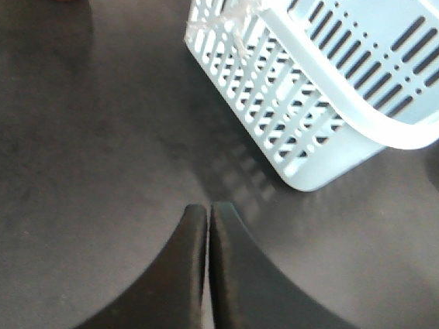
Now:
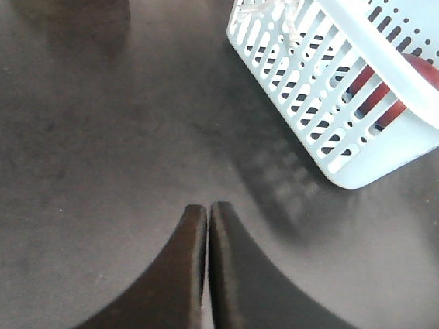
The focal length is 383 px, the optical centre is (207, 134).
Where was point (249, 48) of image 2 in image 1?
[207, 55]
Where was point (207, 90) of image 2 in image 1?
[167, 100]
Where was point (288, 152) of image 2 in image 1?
[246, 158]
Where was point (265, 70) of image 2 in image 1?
[223, 77]
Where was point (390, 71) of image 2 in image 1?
[328, 86]
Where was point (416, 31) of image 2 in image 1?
[365, 35]
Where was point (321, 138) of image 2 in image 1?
[278, 142]
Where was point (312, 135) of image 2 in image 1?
[269, 139]
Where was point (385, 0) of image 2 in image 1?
[336, 4]
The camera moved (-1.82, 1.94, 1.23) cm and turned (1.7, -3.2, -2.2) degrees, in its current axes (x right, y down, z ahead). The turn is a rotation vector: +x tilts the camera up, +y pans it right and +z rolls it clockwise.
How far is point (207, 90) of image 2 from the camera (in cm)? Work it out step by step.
Same point in image 1: (167, 100)
Lens distortion: small
Without the rotation = (167, 100) rotated by (-1.7, 3.2, 2.2) degrees = (190, 110)
Shift in y = 110 - 90 = 20 px
Pixels from centre = 110 - 134 = -24 px
Depth = (focal length * move down - pixels from centre * move ahead) / shift = (383 * 1.94 - (-24) * 1.23) / 20 = (743.02 - (-29.52)) / 20 = 772.54 / 20 = 38.6 cm
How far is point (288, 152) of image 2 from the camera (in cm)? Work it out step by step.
Same point in image 1: (246, 158)
Lens distortion: small
Without the rotation = (246, 158) rotated by (-1.7, 3.2, 2.2) degrees = (267, 172)
Shift in x = 267 - 288 = -21 px
Pixels from centre = 267 - 207 = 60 px
Depth = (focal length * move right - pixels from centre * move ahead) / shift = (383 * (-1.82) - 60 * 1.23) / (-21) = (-697.06 - 73.8) / (-21) = -770.86 / (-21) = 36.7 cm
